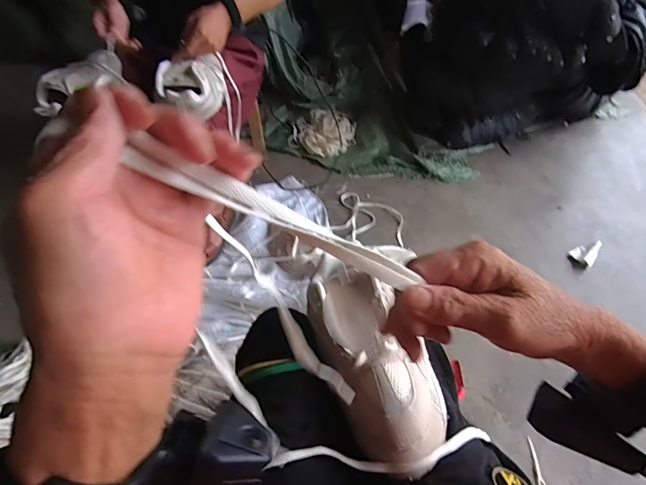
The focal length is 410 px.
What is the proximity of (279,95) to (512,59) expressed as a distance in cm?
108.8

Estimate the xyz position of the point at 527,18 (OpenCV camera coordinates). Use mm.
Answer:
(627, -686, 1245)

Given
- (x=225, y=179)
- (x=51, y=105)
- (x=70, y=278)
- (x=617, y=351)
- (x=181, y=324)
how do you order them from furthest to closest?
(x=51, y=105) > (x=617, y=351) > (x=225, y=179) > (x=181, y=324) > (x=70, y=278)

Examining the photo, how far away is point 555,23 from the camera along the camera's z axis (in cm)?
124.1

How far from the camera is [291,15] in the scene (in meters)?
2.025

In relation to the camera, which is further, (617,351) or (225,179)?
(617,351)

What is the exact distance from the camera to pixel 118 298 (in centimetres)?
13.6

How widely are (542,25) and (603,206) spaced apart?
2.316 ft

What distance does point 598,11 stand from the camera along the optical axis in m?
1.211

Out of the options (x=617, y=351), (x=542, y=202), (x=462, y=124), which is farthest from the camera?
(x=462, y=124)

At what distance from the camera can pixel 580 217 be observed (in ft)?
4.903

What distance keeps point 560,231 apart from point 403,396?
4.026 feet

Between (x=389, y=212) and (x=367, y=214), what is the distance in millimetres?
78

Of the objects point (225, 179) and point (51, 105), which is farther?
point (51, 105)

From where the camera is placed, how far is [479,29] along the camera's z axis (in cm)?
126.8

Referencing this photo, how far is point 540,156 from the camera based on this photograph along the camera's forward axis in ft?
5.627

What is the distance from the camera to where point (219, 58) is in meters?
1.035

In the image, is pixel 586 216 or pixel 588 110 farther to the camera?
pixel 588 110

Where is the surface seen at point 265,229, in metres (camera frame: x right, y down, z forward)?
(-0.196, -0.043, 1.384)

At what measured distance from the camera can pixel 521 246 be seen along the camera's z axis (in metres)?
1.314

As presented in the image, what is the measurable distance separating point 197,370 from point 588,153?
1.752 meters

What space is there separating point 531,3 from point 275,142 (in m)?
1.036

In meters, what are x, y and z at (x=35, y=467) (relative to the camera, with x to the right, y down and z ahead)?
(-0.093, 0.073, 0.132)
